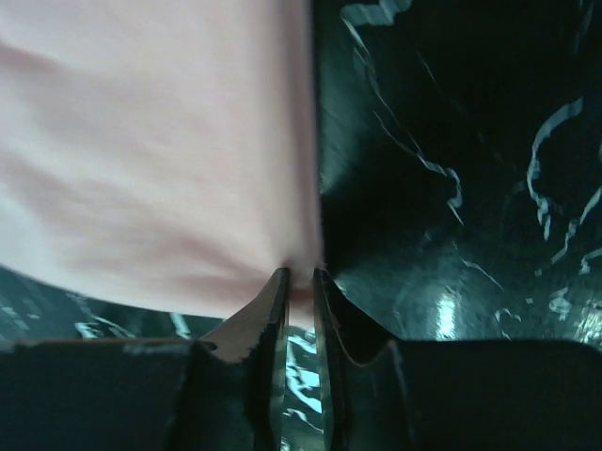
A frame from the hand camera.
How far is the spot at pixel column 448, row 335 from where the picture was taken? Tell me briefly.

Maybe 14.8cm.

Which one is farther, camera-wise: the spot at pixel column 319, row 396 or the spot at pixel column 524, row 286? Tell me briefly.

The spot at pixel column 319, row 396 is more distant.

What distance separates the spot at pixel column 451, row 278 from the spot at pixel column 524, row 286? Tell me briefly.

Estimated: 2.3cm.

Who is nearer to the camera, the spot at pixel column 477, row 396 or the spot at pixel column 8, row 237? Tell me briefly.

The spot at pixel column 477, row 396 is closer.

